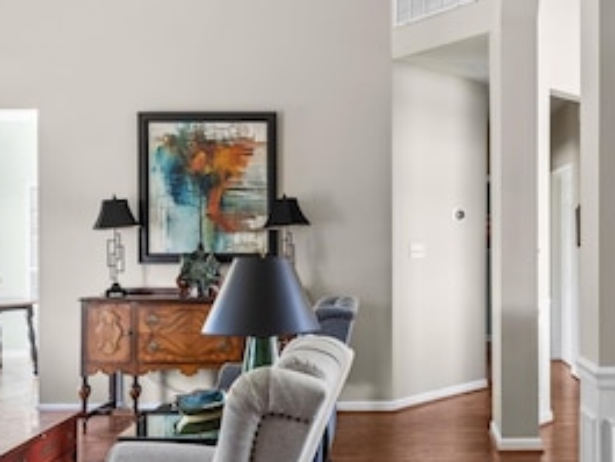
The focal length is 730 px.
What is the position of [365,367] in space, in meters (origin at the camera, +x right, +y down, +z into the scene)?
(0.49, 1.12, 5.91)

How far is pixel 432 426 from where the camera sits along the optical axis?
5294mm

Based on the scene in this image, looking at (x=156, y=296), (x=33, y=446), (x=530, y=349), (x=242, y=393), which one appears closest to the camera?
(x=242, y=393)

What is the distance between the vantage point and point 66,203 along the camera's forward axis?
20.5ft

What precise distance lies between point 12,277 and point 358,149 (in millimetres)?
5617

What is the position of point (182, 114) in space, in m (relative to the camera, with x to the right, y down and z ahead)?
(-0.97, -0.92, 6.14)

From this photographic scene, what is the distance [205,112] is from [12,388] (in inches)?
131

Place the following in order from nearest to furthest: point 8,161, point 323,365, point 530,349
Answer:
1. point 323,365
2. point 530,349
3. point 8,161

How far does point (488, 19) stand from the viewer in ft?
17.0

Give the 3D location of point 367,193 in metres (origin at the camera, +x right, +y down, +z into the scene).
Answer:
(0.51, -0.30, 5.96)

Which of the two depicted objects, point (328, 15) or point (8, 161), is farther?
point (8, 161)

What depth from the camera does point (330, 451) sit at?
15.6ft

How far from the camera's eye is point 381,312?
5.90m

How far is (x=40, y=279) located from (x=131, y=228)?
833mm

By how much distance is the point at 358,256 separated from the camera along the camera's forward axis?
594 centimetres

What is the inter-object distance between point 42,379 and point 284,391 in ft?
16.2

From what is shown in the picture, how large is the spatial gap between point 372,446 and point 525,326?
130 centimetres

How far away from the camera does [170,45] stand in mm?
6199

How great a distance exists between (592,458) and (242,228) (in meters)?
4.01

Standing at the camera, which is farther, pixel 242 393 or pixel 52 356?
pixel 52 356

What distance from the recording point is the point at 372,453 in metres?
4.68

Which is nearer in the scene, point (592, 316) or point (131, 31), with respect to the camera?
point (592, 316)

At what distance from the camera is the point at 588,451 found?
2.46m
